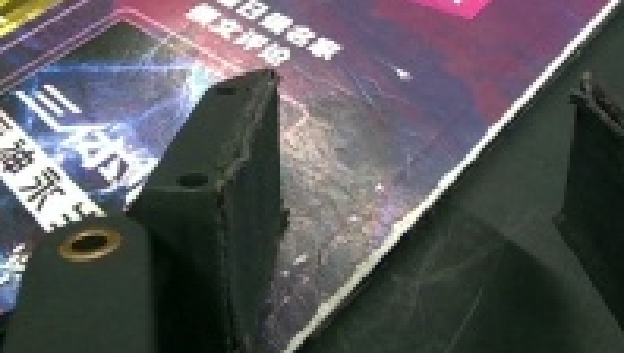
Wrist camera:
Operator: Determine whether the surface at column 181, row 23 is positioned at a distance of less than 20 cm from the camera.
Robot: Yes
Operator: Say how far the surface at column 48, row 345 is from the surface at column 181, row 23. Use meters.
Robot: Roughly 0.086 m.
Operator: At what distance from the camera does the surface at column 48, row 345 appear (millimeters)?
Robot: Approximately 56 mm.
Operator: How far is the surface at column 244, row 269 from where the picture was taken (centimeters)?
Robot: The surface at column 244, row 269 sits about 7.8 cm away.
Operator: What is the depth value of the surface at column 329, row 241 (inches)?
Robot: Maybe 4.2 in.
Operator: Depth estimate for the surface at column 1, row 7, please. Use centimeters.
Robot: Roughly 13.6 cm.
